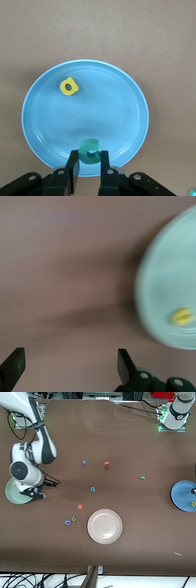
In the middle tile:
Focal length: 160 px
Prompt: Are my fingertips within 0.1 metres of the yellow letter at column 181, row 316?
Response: no

